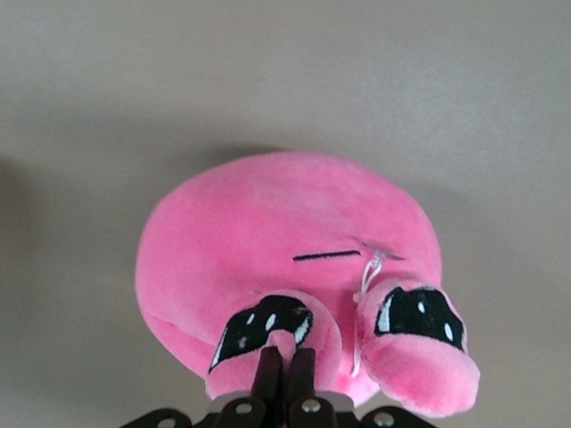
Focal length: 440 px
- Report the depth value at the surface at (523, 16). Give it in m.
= 0.333
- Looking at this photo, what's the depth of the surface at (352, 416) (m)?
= 0.119
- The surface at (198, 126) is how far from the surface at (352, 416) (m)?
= 0.305
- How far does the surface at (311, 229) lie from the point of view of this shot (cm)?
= 28.6
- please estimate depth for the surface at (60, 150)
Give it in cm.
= 39.6
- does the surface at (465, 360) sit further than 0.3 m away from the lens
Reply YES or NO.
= NO
